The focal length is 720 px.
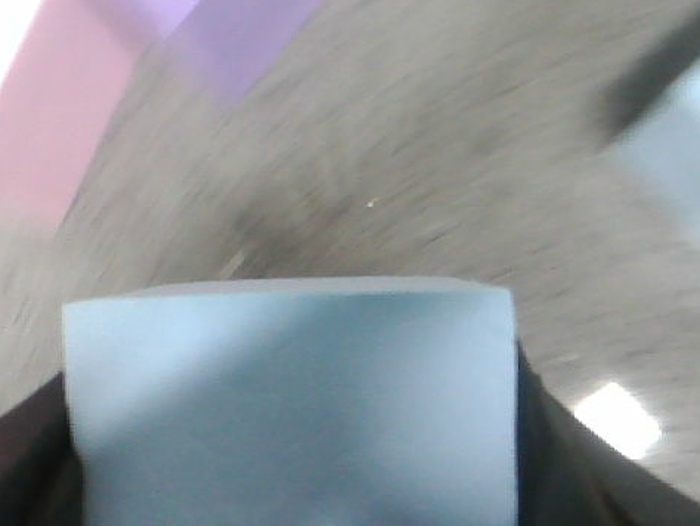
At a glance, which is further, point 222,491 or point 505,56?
point 505,56

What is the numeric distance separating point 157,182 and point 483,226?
0.106 meters

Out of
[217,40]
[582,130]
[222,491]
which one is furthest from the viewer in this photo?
[582,130]

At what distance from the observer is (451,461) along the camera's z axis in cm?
9.0

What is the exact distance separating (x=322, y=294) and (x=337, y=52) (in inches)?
6.37

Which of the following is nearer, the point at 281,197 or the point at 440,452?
the point at 440,452

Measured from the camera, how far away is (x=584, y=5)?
0.227 m

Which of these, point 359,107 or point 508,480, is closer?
point 508,480

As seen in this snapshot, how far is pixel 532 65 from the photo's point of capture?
0.227 meters

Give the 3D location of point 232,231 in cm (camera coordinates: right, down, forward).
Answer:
(-3.8, -1.0, 23.1)

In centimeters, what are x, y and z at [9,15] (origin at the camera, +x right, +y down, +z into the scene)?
(-8.6, -6.3, 18.0)

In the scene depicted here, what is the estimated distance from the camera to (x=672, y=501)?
0.262ft

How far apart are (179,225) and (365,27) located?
8.8 centimetres

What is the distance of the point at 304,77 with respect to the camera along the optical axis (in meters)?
0.234

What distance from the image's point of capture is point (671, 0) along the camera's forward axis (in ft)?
0.735

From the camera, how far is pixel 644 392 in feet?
0.701

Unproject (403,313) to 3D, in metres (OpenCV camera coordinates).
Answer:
(0.007, 0.006, 0.089)

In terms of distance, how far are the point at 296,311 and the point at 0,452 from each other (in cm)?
3.7

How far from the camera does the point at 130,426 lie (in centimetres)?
9.0

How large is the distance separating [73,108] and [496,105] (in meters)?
0.130

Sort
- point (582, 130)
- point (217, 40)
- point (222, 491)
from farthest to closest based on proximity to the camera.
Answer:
point (582, 130)
point (217, 40)
point (222, 491)

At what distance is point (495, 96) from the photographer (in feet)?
0.745

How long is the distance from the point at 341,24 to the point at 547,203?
8.7 cm
